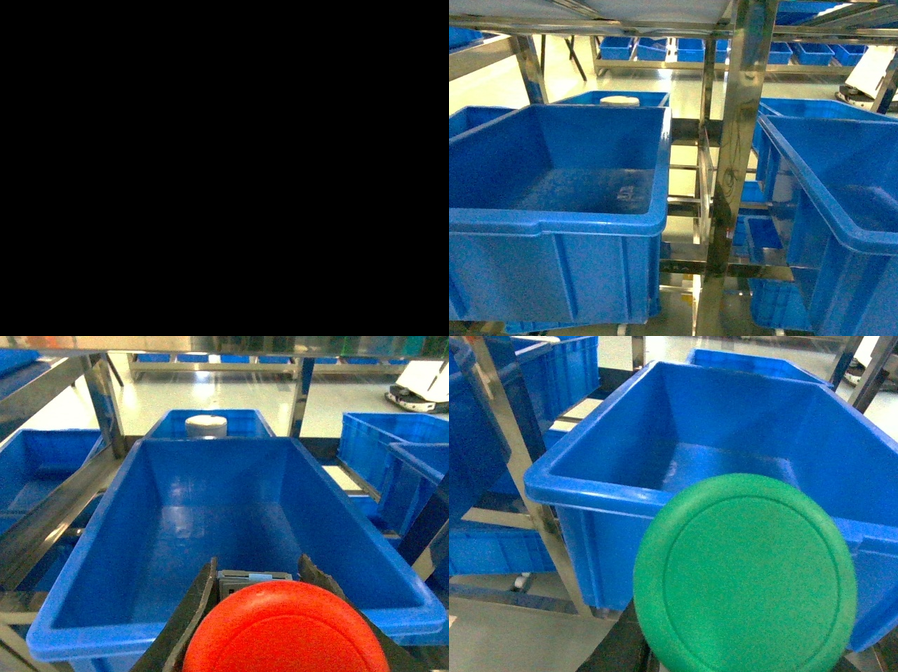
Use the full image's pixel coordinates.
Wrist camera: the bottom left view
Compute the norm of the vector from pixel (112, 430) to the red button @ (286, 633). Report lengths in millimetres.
891 mm.
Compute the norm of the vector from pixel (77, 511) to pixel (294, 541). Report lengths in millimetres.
465 mm.
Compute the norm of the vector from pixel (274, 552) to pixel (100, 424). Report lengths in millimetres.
623 mm.
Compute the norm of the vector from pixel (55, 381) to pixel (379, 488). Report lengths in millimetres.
918 mm.
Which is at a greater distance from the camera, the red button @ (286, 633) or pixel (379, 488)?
Pixel (379, 488).
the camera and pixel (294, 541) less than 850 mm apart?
Yes.
